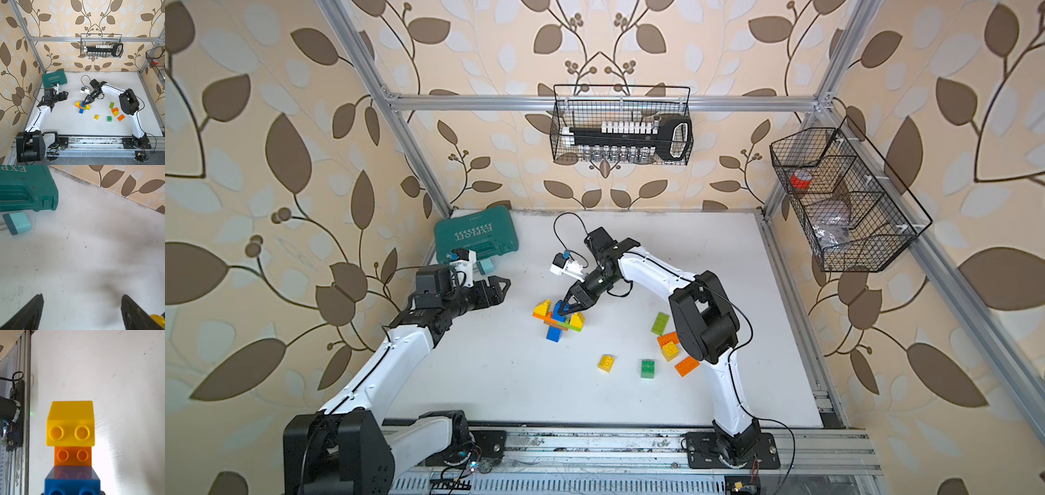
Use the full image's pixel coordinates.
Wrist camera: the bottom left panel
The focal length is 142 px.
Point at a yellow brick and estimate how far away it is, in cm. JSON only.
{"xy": [71, 426], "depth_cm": 9.5}
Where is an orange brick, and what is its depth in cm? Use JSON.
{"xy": [73, 456], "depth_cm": 10.4}
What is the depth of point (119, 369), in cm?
22.2
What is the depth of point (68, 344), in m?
0.319
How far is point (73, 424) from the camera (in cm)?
9.5
